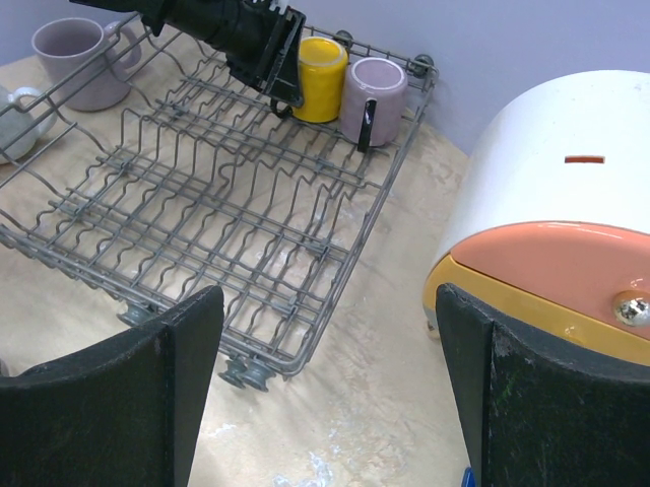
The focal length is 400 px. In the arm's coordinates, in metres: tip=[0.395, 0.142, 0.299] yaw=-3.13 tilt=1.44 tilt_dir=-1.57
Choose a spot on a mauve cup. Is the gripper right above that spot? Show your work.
Mauve cup: at (373, 103)
Spot straight below the gripper: (316, 415)
Error right in the image: about 0.063 m
Error up in the image: about 0.351 m
Image right, in the arm's axes = (cos(yaw), sin(yaw)) = (cos(-3.13), sin(-3.13)) = (-1.000, -0.012)
Image up, in the arm's axes = (-sin(yaw), cos(yaw)) = (0.012, -1.000)
Move = error right * image right + error up * image up = 0.063 * (-1.000, -0.012) + 0.351 * (0.012, -1.000) = (-0.059, -0.352) m
New position = tip + move = (0.395, 0.142) + (-0.059, -0.352) = (0.336, -0.210) m
Distance to move = sqrt((-0.059)^2 + (-0.352)^2) = 0.357 m
Lined up (within 0.02 m)? 0.357 >= 0.02, so no
